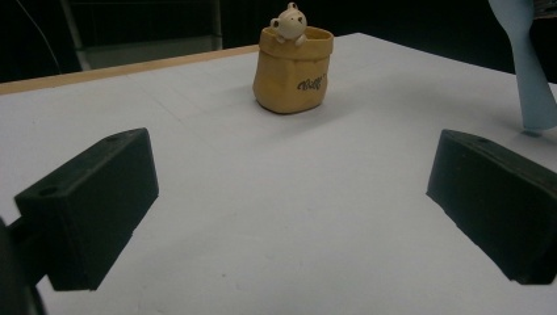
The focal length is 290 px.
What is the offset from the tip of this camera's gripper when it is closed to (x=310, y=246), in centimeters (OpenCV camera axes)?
(1.5, 5.8, 6.5)

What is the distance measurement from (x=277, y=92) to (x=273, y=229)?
0.525ft

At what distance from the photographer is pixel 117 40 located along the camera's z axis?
1491 mm

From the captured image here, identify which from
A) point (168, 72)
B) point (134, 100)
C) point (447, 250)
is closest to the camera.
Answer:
point (447, 250)

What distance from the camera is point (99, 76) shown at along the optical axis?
36.0cm

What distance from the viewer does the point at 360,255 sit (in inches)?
6.69

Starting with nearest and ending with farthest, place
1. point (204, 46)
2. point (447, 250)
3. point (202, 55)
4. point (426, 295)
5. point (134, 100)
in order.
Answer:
point (426, 295) → point (447, 250) → point (134, 100) → point (202, 55) → point (204, 46)

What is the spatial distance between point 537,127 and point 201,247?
34.9 centimetres

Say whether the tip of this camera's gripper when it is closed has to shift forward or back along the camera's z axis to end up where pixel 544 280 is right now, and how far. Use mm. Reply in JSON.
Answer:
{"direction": "back", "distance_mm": 44}

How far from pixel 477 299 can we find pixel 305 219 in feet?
0.338

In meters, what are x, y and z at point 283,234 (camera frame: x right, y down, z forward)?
(0.003, 0.048, 0.179)

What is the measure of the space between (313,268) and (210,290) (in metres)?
0.057

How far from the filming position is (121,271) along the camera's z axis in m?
0.150

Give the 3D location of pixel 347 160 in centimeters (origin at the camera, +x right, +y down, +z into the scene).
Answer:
(6.0, 0.3, 25.0)

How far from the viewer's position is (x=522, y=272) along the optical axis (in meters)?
0.065

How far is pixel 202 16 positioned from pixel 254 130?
1706 millimetres

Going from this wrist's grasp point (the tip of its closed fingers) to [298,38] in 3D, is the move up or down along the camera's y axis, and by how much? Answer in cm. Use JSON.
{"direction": "up", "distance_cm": 10.7}

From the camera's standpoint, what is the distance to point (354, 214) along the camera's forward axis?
19.7cm

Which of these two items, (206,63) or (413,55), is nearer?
(206,63)

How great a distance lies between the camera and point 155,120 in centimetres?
28.4

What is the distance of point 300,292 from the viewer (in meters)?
0.148

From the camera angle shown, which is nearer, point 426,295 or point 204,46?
point 426,295

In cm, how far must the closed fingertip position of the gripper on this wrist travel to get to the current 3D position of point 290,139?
16.4

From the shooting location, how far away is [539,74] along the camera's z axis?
269 millimetres

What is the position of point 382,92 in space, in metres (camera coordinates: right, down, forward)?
(0.141, -0.089, 0.385)

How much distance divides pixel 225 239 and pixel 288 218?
0.043m

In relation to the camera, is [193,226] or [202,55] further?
[202,55]
